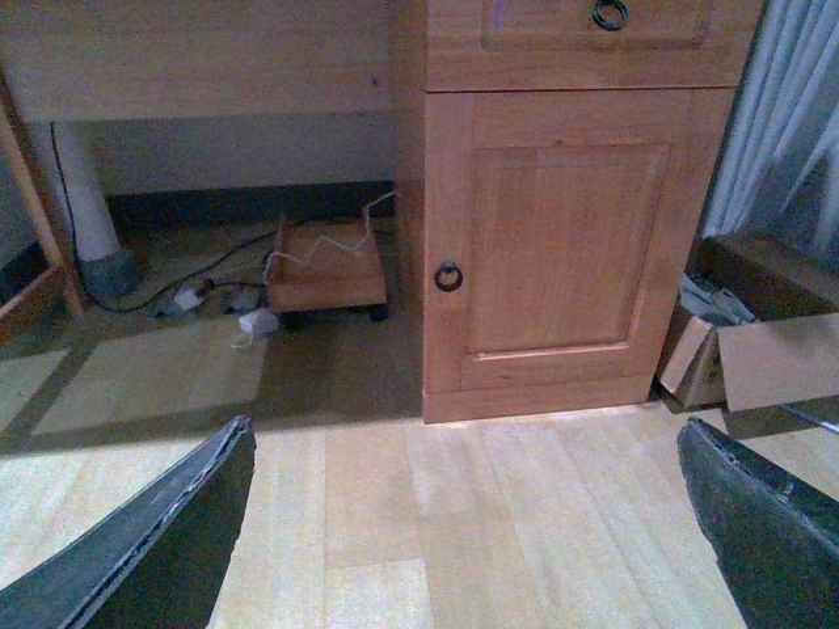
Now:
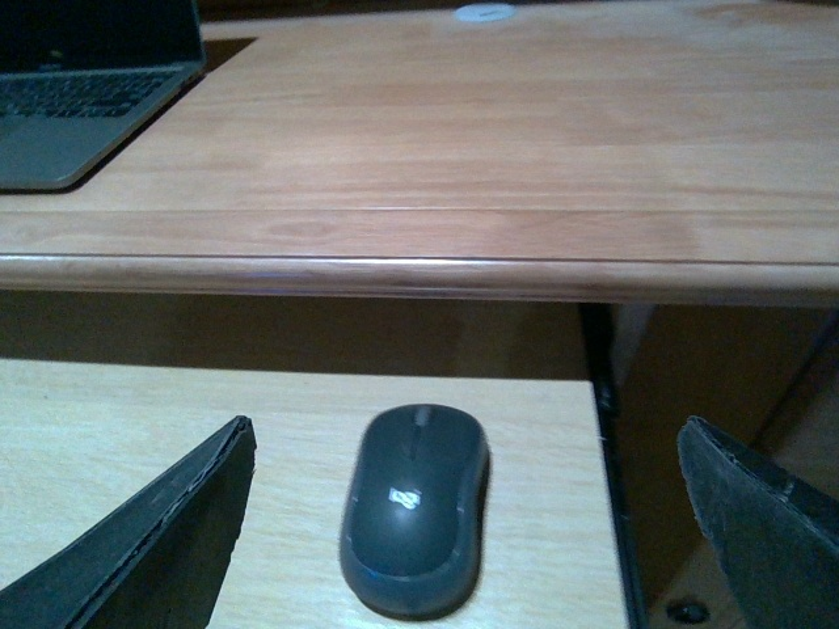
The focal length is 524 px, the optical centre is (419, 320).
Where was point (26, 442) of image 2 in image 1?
out of view
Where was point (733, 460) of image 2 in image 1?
on the gripper
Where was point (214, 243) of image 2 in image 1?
out of view
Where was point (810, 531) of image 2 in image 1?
on the gripper
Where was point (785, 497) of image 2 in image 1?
on the gripper
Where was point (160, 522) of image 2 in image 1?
on the gripper
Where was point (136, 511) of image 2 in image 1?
on the gripper
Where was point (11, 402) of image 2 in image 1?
out of view
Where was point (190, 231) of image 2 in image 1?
out of view
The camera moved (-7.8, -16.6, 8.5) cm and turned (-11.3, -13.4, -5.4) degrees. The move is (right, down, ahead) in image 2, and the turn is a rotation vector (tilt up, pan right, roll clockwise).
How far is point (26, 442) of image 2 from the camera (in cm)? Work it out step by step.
In image 1: out of view, so can't triangulate
Depth by eye ≈ 28.2 cm
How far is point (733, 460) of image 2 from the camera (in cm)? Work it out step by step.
In image 1: it moves with the camera, so can't triangulate
Depth by eye ≈ 8.5 cm
